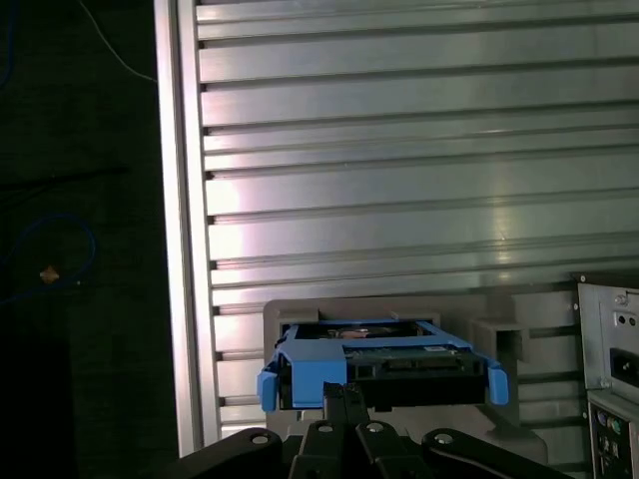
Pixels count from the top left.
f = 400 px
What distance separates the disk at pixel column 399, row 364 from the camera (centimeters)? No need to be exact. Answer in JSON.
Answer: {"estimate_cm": 19}
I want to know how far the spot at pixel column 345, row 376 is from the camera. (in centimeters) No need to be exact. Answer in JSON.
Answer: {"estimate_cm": 19}
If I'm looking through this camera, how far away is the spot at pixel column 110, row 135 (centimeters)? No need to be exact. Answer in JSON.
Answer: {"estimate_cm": 117}
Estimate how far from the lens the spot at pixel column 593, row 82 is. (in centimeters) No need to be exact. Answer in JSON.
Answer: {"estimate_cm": 35}
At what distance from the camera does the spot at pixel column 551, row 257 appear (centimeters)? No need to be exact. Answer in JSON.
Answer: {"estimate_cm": 35}
